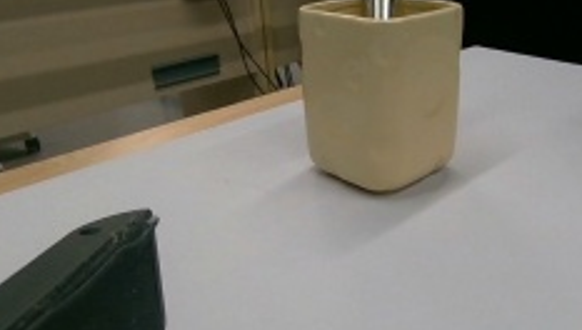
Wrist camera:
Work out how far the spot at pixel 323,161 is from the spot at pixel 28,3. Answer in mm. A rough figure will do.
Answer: 1197mm.
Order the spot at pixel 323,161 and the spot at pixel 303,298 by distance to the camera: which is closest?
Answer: The spot at pixel 303,298.
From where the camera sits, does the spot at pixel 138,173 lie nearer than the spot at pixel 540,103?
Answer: Yes.
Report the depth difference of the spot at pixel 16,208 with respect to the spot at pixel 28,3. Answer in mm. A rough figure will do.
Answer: -957mm.
